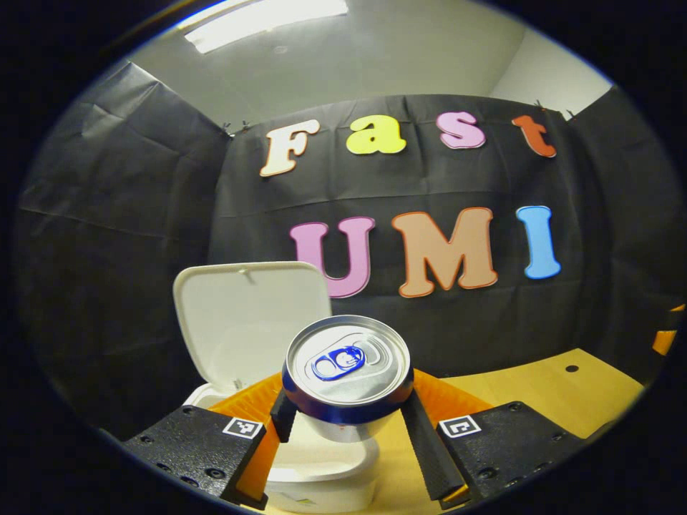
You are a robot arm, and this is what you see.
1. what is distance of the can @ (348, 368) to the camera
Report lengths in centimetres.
9.3 cm
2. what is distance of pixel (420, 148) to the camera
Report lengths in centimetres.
71.6 cm
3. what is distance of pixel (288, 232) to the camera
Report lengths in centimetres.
82.5 cm
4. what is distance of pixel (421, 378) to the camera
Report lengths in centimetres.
11.3 cm
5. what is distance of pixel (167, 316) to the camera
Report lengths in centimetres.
58.1 cm
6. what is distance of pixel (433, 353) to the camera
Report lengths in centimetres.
66.3 cm
